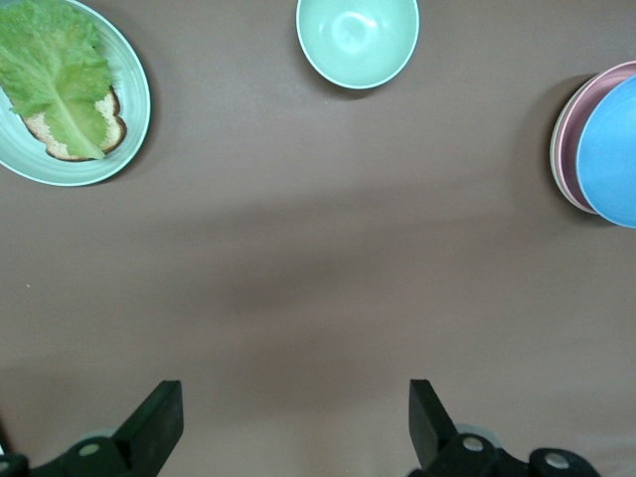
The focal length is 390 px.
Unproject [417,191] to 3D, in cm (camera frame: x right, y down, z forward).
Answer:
(13.0, -6.9, 51.8)

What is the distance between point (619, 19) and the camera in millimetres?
493

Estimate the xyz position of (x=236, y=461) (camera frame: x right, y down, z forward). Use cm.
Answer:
(-13.1, 33.8, 59.0)

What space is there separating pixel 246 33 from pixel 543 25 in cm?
37.1

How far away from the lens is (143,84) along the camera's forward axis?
1.407 ft

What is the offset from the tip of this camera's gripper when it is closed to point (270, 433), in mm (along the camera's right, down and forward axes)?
(-66, 229, 421)

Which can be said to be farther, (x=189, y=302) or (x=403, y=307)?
(x=403, y=307)

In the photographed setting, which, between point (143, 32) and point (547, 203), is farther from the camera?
point (547, 203)

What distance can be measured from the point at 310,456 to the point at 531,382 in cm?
37.6

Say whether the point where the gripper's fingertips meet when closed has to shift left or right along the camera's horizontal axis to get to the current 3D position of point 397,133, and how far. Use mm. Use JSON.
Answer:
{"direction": "right", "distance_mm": 110}

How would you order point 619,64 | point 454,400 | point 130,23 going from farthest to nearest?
point 454,400 > point 619,64 > point 130,23

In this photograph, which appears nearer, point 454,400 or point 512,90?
point 512,90

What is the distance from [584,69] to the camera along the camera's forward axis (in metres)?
0.504

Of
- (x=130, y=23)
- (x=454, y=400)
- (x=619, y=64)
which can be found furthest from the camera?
(x=454, y=400)

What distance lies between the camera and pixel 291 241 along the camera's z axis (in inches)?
20.23

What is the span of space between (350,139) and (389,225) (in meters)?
0.126

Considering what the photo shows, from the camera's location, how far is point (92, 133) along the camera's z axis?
42.1cm

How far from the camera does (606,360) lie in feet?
2.065

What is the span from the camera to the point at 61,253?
48.2 centimetres

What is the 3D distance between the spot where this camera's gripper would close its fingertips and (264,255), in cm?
35.8

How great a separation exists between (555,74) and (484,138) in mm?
122

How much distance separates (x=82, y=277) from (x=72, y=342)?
0.310 ft

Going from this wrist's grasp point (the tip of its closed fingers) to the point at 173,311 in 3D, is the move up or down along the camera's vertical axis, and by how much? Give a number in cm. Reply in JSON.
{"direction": "down", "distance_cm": 3.0}

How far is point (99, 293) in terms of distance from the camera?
0.501 metres

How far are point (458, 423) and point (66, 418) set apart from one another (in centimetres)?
59.2

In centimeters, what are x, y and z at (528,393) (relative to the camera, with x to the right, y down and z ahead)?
(34.0, 24.6, 62.6)

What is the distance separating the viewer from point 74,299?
49.8cm
